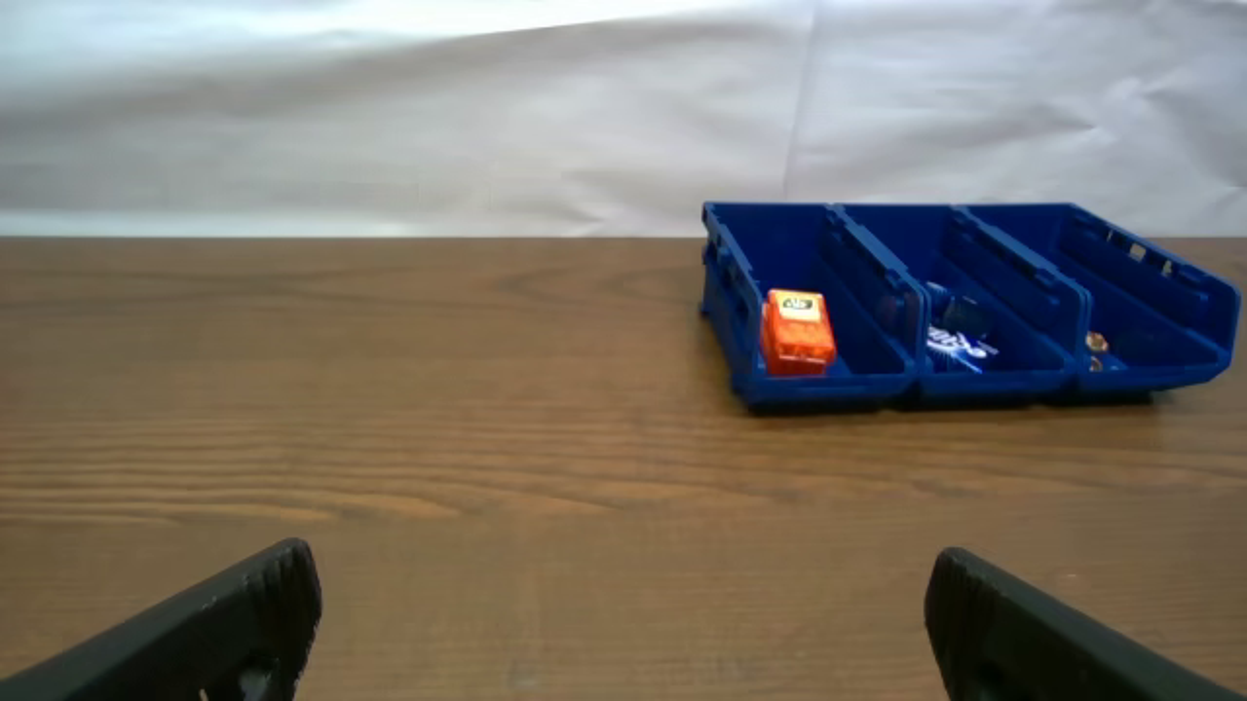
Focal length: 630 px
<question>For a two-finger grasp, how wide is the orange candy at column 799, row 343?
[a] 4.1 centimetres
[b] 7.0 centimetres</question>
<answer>[a]</answer>
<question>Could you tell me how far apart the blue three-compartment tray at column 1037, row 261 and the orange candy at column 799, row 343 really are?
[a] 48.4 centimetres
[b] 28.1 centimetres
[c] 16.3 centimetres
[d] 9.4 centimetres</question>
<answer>[c]</answer>
